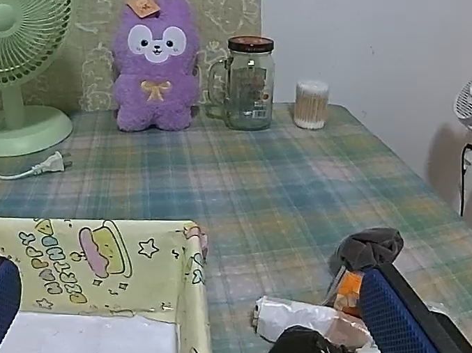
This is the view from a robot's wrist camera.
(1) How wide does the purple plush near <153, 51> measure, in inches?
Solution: 5.0 inches
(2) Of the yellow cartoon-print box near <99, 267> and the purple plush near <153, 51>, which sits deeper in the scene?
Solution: the purple plush
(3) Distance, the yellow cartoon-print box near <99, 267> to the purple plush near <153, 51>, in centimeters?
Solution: 42.1 centimeters
